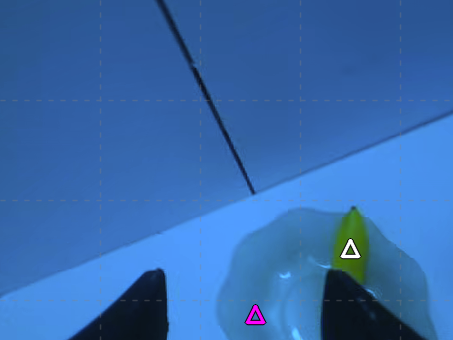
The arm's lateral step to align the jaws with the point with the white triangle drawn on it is 11 cm to the right.
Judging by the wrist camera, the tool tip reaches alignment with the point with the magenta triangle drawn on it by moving down.
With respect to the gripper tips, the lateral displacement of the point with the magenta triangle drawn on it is 2 cm to the right.
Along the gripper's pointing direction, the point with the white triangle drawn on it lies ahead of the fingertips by 27 cm.
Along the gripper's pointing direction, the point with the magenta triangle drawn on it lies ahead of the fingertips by 29 cm.
